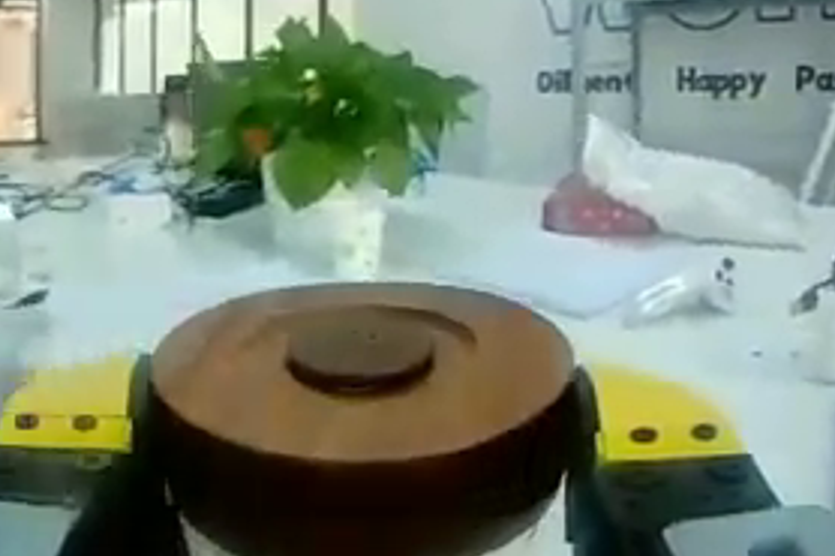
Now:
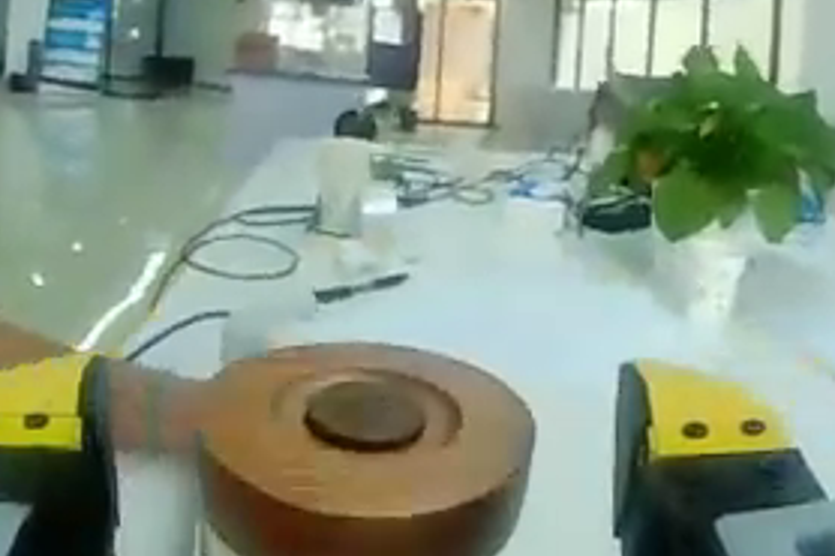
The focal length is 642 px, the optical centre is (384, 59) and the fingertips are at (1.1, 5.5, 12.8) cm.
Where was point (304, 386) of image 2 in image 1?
[277, 337]
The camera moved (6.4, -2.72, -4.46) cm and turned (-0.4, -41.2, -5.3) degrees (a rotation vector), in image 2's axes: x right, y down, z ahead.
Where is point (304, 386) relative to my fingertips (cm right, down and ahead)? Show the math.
In image 1: (277, 337)
Lens distortion: large, but it mostly cancels out here
Without the rotation = (277, 337) rotated by (0.4, 41.2, 5.3) degrees = (748, 382)
Shift in x = 748 − 304 = 444 px
Pixels from centre = 748 − 384 = 364 px
Depth = (focal length × move right − pixels from centre × move ahead) / shift = (642 × 6.4 − 364 × (-4.46)) / 444 = (4108.8 − (-1623.44)) / 444 = 5732.24 / 444 = 12.9 cm
Right of the camera ≈ -1.8 cm
Down from the camera ≈ 7.3 cm
Offset = (right, down, depth) − fingertips = (-1.8, 7.3, 12.9) − (1.1, 5.5, 12.8) = (-2.9, 1.8, 0.1) cm
Between the fingers? maybe
